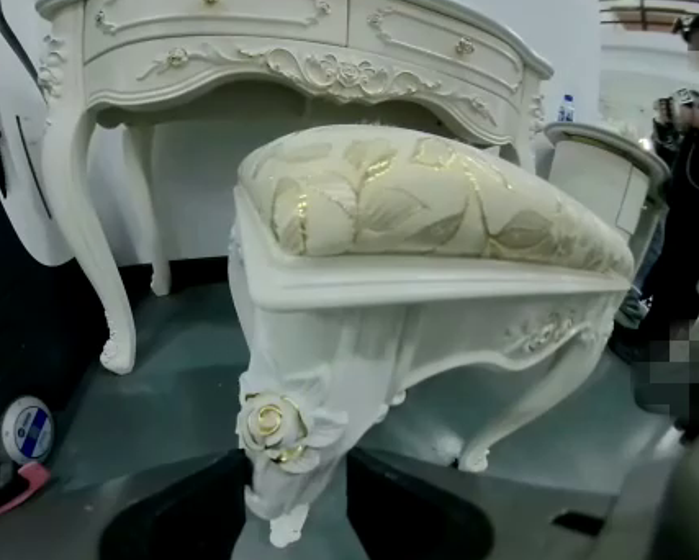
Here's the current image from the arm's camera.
the spot at pixel (225, 238) depth (from camera):
769 mm
Euclidean distance the spot at pixel (135, 449) to the spot at pixel (231, 351):
305 mm
extra depth of the spot at pixel (454, 131) over the spot at pixel (135, 449):
234 mm
Euclidean the spot at pixel (225, 238)–the spot at pixel (454, 131):
706 mm
the spot at pixel (164, 179) vs the spot at pixel (193, 403) farther:
The spot at pixel (164, 179)
the spot at pixel (231, 351) distance from lens:
525 mm
